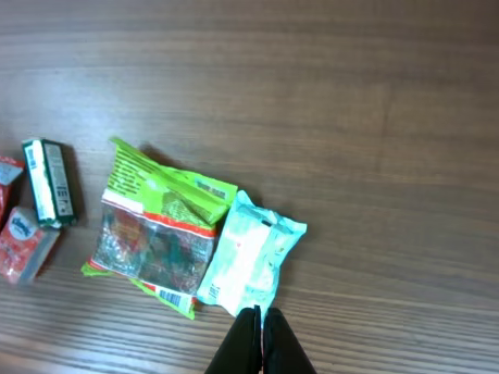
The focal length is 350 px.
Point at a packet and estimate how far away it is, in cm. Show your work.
Location: (260, 235)
Edge pixels: (226, 308), (272, 211)
Span in the image = √((272 - 226)² + (308 - 211)²) = 107 px
Real span ≈ 10.9 cm
Depth = focal length · real span / span in the image = 350 · 10.9 / 107 = 35.7 cm
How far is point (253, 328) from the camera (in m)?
0.082
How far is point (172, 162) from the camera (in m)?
0.394
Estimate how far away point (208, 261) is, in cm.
37.2
